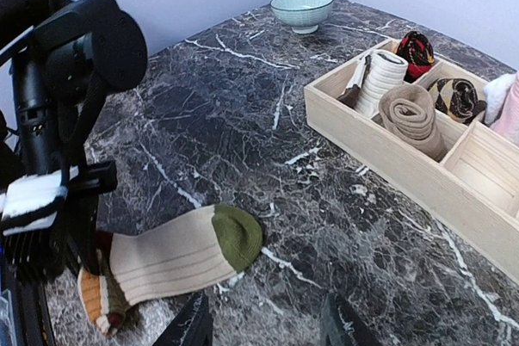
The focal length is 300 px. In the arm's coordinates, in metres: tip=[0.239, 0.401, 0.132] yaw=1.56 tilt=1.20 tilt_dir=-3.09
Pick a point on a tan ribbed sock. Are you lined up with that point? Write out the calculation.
Tan ribbed sock: at (207, 245)
Spot straight below the gripper: (296, 344)
Gap right in the image ~ -0.070 m
Gap up in the image ~ 0.082 m
Image right, in the arm's axes = (cos(yaw), sin(yaw)) = (cos(1.56), sin(1.56)) = (0.011, 1.000)
Image up, in the arm's axes = (-sin(yaw), cos(yaw)) = (-1.000, 0.011)
Move = gap right * image right + gap up * image up = -0.070 * (0.011, 1.000) + 0.082 * (-1.000, 0.011) = (-0.083, -0.069) m
Goal = tip + move = (0.239, 0.401) + (-0.083, -0.069) = (0.156, 0.332) m
Distance to move = sqrt((-0.083)**2 + (-0.069)**2) = 0.108 m
Lined up (within 0.02 m)? 0.108 >= 0.02, so no
